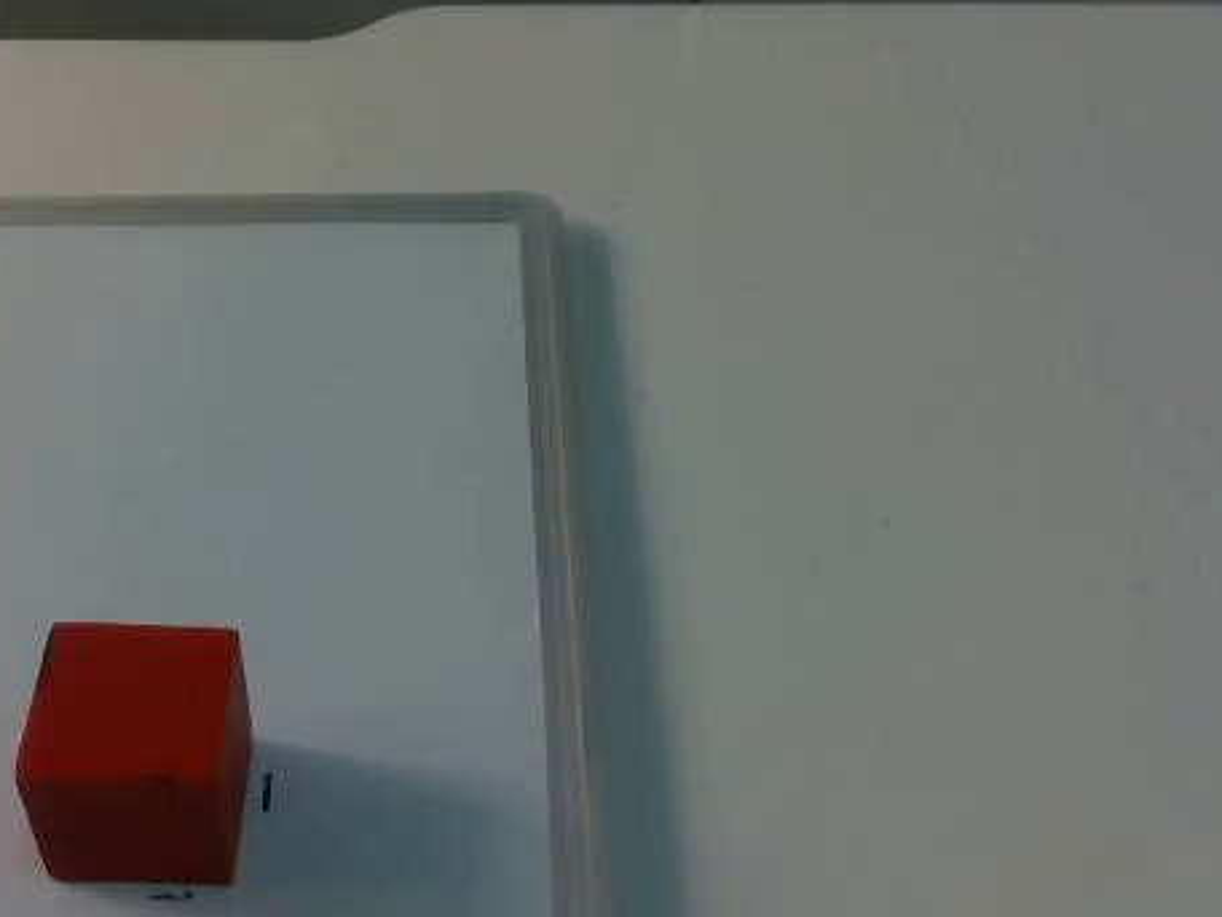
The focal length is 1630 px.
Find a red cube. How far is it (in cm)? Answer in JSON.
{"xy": [138, 744], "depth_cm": 39.2}
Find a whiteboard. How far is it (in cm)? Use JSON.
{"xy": [255, 416], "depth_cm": 54.6}
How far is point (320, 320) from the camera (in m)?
0.580
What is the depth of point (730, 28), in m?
0.716
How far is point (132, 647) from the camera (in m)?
0.412
